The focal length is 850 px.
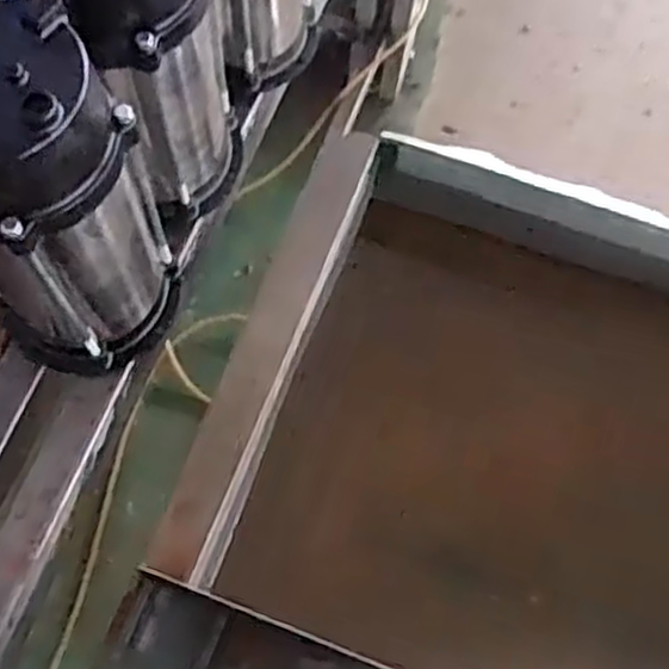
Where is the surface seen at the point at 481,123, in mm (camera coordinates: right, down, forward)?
(277, -399, 1694)

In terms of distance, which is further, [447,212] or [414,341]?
[414,341]

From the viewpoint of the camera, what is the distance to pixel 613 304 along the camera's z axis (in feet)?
2.83

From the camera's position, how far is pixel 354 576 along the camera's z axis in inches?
34.47

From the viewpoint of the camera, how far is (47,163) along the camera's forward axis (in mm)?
459

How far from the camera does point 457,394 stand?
0.89m

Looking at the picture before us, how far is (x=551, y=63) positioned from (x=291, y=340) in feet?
4.30

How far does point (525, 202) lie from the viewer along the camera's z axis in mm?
789

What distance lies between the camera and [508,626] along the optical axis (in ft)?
2.72

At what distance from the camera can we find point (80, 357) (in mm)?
643

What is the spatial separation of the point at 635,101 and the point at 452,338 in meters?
1.10

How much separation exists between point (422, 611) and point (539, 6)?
1.44 meters

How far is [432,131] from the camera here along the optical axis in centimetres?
169.5

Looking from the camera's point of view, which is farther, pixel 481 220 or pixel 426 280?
pixel 426 280

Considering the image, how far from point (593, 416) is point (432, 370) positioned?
0.16 metres

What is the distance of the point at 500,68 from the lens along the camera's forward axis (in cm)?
176.1

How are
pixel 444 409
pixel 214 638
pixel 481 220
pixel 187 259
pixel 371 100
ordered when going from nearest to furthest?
pixel 214 638 < pixel 187 259 < pixel 481 220 < pixel 444 409 < pixel 371 100

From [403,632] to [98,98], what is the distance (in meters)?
0.60

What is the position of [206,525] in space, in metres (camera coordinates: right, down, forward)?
(-0.094, 0.141, 0.612)

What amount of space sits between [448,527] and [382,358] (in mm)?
188

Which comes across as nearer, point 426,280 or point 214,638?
point 214,638

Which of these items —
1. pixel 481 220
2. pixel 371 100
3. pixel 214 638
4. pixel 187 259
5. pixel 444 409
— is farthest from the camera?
pixel 371 100

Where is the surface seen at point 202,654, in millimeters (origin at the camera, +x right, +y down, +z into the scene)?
(-90, 218, 560)
